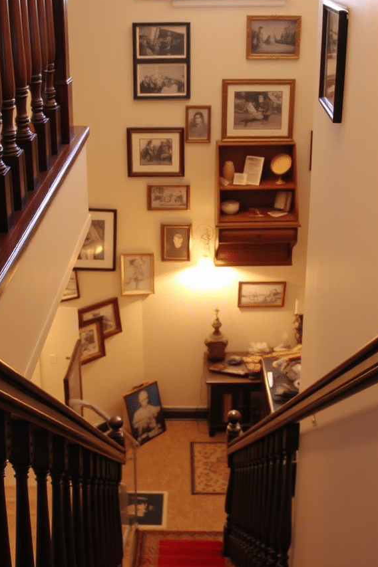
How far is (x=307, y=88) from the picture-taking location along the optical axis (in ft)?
25.1

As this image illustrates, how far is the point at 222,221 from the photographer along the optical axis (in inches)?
308

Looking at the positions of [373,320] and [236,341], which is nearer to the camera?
[373,320]

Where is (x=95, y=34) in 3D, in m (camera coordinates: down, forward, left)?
(-2.19, 7.44, 0.82)

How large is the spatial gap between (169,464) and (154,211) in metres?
2.40

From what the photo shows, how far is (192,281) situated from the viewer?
8.28 m

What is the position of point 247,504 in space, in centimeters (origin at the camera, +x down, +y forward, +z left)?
(118, 451, -31)

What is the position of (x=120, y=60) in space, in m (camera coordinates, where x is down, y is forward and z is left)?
(-1.98, 7.52, 0.60)

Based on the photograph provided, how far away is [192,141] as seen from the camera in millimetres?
7796

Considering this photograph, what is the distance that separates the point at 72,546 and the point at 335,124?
2.10m

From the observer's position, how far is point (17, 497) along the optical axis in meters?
1.56

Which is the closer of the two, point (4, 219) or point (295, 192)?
point (4, 219)

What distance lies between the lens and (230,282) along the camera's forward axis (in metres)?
8.31

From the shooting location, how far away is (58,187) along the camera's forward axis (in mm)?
3166

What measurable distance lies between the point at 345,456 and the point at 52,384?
4.82m

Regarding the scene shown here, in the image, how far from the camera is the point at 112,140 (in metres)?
7.75

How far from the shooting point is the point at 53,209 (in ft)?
10.4

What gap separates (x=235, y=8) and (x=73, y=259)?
14.4ft

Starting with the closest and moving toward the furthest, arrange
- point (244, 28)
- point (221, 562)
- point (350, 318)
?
point (350, 318) → point (221, 562) → point (244, 28)

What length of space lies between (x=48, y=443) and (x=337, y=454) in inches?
69.3

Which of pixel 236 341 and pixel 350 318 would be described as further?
pixel 236 341

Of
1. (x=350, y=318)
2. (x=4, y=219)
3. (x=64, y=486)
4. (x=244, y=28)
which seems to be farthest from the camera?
(x=244, y=28)

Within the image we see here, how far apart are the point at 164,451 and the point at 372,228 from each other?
19.1ft
